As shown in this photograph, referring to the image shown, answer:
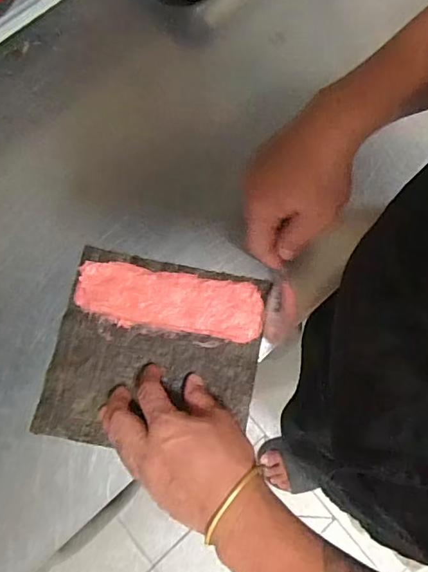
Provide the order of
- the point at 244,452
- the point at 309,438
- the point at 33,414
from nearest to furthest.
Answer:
the point at 244,452 < the point at 33,414 < the point at 309,438

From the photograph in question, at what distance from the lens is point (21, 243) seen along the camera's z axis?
1.718ft

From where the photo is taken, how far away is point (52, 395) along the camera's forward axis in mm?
493

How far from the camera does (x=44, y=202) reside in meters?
0.535

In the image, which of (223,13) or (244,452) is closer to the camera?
(244,452)

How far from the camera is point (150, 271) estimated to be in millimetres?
496

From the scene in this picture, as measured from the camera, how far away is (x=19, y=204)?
1.745 ft

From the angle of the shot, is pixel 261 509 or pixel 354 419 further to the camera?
pixel 261 509

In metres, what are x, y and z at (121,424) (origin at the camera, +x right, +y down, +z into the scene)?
(-0.078, 0.116, 0.435)

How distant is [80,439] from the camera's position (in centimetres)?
48.6

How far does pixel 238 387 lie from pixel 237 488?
4.25 inches

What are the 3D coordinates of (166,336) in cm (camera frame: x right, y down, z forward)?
(-4.7, 4.8, 49.6)

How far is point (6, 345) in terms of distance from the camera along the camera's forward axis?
0.507m

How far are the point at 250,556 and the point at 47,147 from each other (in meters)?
0.450

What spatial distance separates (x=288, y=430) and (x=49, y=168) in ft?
1.627

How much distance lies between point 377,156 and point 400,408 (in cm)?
32.9

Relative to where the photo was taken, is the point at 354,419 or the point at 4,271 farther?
the point at 4,271

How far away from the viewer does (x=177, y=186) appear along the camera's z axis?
538 millimetres

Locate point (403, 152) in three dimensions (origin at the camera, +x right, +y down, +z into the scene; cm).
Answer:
(20.7, -14.7, 50.3)

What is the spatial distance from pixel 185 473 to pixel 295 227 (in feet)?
0.695

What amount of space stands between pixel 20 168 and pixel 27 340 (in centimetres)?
19.2

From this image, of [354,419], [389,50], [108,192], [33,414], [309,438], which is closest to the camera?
[354,419]

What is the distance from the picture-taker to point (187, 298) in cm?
48.9
